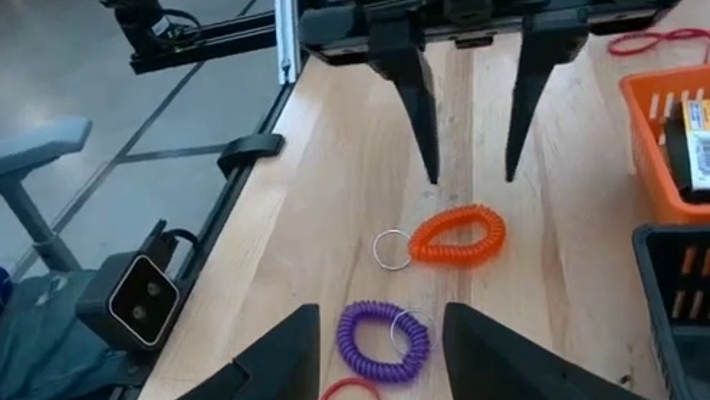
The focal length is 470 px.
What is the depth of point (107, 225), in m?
1.887
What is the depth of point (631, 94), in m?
0.249
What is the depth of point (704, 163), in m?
0.217
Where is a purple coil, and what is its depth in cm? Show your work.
Location: (383, 371)
Endpoints: (337, 335), (429, 348)
Apparent size = sqrt((429 - 337)^2 + (348 - 335)^2) = 93 px
Physical size: about 4.9 cm
Depth = focal length * physical size / apparent size = 470 * 4.9 / 93 = 24.8 cm
